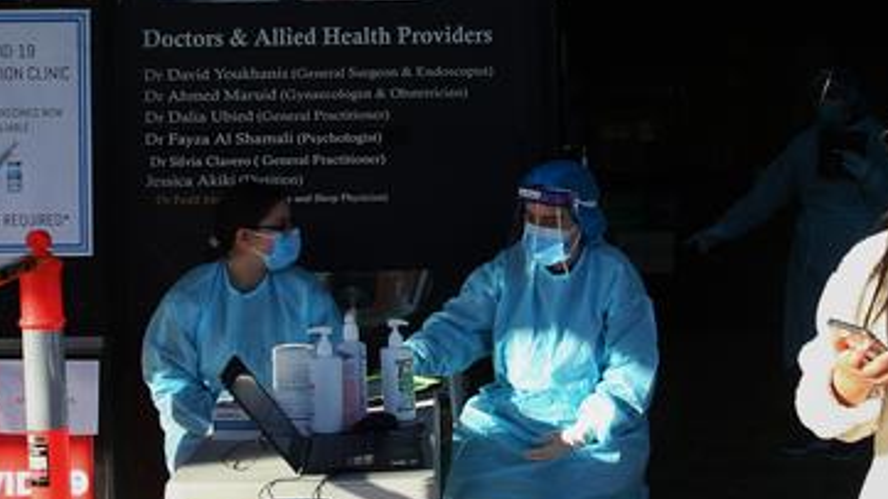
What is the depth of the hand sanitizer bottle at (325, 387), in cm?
372.7
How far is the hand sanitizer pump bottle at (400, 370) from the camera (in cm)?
389.5
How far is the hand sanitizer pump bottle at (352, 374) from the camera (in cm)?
377.0
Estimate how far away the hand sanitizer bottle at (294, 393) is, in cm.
377.7
